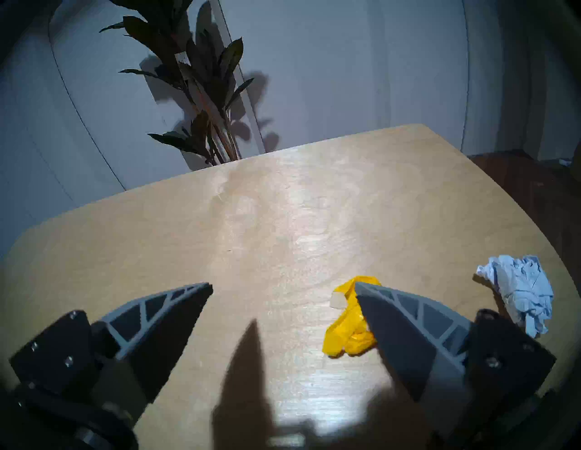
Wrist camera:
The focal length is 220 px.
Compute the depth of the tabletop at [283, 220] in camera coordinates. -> 9.2 inches
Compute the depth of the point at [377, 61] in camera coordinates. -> 44.6 inches
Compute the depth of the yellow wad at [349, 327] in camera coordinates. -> 4.6 inches
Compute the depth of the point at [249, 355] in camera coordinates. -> 5.4 inches
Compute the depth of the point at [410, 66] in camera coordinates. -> 39.7 inches
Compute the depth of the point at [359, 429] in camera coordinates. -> 3.7 inches
